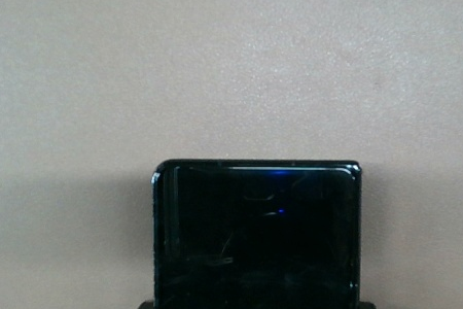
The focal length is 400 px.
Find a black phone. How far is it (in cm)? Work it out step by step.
Location: (257, 237)
Edge pixels: (155, 284), (358, 284)
Size in the image = 358 - 155 = 203 px
Real size ≈ 6.8 cm
Depth = focal length × real size / size in the image = 400 × 6.8 / 203 = 13.4 cm
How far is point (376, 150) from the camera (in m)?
0.14
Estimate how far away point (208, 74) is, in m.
0.14
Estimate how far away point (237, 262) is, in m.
0.13
